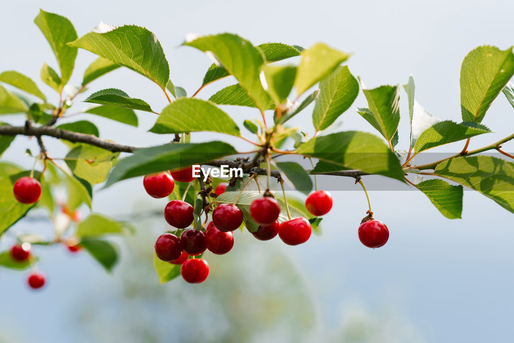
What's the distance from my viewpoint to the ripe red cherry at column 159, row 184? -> 30.8 cm.
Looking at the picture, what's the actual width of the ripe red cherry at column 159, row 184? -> 2.0 cm.
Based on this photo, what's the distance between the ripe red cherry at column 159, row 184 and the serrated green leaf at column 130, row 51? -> 8.2 cm.
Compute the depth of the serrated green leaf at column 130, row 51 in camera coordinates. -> 29.7 cm.
